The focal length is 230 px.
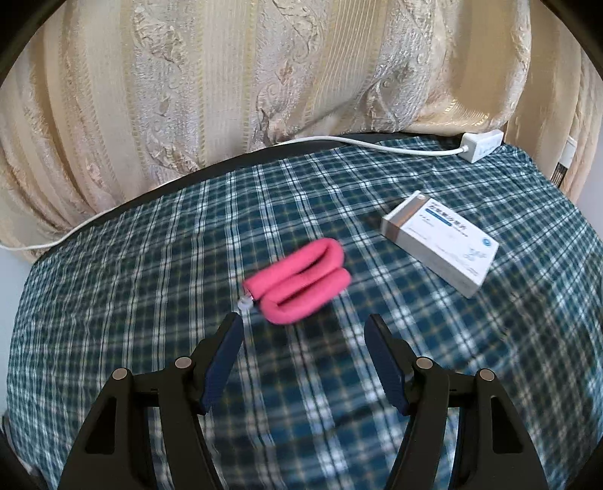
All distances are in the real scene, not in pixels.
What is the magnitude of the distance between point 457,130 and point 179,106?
41.9 centimetres

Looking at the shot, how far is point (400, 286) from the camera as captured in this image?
168mm

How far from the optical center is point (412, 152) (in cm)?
27.7

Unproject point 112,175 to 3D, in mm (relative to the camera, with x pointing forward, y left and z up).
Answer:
(261, 304, 127)

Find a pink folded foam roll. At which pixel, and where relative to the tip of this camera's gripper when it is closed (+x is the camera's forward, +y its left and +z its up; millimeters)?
(298, 281), offset (29, 3, 17)

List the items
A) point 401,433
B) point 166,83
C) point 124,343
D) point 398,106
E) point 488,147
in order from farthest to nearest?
point 488,147, point 398,106, point 166,83, point 124,343, point 401,433

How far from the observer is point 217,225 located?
0.23 meters

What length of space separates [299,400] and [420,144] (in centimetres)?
38.8

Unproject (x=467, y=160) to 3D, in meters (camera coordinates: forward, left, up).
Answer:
(0.283, -0.268, 0.155)

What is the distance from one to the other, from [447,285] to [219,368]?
6.83 inches

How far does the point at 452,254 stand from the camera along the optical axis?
158mm

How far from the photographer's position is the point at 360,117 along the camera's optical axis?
0.981 ft

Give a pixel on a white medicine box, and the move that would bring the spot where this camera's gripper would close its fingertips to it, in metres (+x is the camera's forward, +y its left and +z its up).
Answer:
[439,243], offset (0.035, -0.112, 0.044)

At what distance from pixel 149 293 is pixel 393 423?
0.23m

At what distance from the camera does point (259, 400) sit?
0.410 feet

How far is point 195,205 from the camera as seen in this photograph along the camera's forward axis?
26.4 cm

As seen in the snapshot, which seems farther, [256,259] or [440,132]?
[440,132]

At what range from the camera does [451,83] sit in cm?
26.7

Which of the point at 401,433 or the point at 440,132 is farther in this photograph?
the point at 440,132
